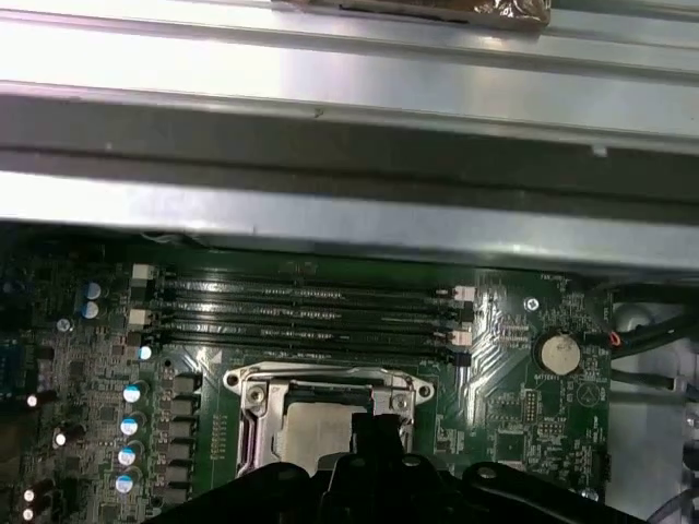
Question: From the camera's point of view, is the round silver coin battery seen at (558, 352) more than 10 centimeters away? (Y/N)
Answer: Y

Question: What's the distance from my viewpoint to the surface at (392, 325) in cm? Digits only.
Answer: 21.3

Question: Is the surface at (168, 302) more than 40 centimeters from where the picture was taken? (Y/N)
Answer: N

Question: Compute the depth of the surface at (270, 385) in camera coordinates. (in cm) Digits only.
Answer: 20.5

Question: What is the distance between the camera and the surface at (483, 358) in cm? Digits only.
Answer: 21.6

